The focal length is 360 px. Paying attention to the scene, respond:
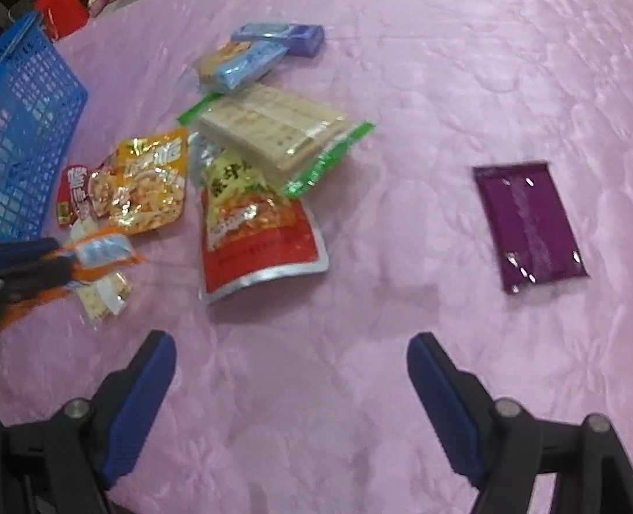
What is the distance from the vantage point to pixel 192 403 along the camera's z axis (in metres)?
0.193

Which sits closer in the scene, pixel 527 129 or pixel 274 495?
pixel 274 495

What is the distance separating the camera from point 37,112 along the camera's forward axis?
0.235 m

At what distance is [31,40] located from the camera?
7.81 inches

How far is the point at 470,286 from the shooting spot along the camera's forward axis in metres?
0.183

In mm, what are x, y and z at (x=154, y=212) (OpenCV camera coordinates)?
(-113, -31, 226)

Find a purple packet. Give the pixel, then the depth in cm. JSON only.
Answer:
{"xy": [530, 227], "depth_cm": 17.6}

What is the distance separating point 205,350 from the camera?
7.98 inches

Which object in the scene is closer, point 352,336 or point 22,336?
point 352,336

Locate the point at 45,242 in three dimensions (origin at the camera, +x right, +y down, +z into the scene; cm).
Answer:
(-14.2, -0.6, 14.6)

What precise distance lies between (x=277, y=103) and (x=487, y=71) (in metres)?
0.166

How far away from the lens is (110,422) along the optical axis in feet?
0.213

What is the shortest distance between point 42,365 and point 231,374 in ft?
0.585

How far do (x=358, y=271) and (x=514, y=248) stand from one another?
0.091 metres

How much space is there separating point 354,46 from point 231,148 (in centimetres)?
14.5

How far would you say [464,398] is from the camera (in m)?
0.079

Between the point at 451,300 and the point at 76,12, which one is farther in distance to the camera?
the point at 76,12

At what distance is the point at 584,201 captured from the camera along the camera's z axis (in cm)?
18.0
